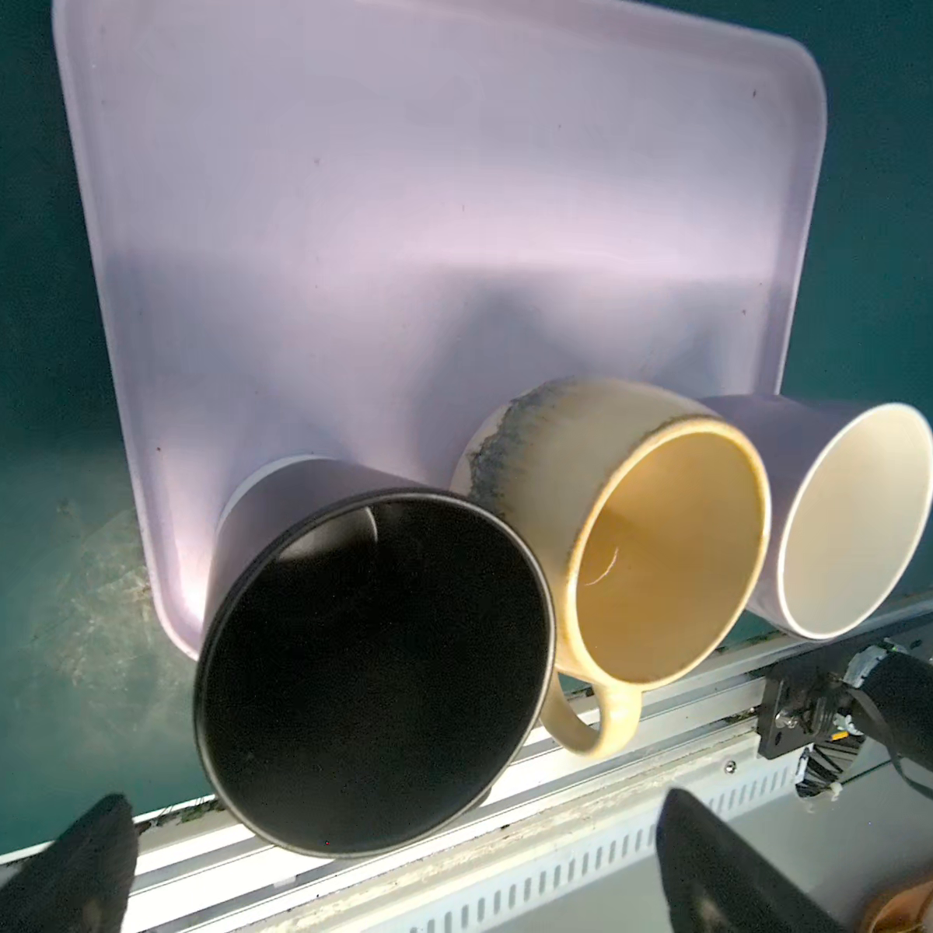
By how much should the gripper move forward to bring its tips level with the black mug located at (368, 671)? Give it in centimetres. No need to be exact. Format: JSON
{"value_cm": 8}

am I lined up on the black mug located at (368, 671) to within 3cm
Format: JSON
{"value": false}

